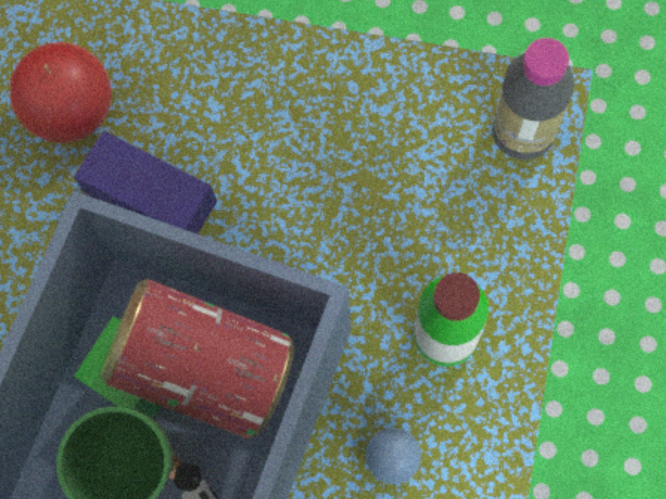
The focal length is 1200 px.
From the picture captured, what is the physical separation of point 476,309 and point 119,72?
14.61 inches

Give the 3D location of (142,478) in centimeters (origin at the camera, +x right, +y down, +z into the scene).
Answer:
(-13.0, 15.6, 80.9)

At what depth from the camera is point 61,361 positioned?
0.880m

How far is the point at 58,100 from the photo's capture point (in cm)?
89.3

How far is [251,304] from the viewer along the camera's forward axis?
35.55 inches

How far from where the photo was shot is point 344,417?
0.883 metres

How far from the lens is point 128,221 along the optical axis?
0.806m

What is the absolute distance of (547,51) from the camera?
0.826 meters

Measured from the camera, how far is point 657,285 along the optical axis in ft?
5.749

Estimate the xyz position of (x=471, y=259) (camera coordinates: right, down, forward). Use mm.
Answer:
(106, 8, 916)

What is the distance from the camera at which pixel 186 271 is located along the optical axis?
877mm
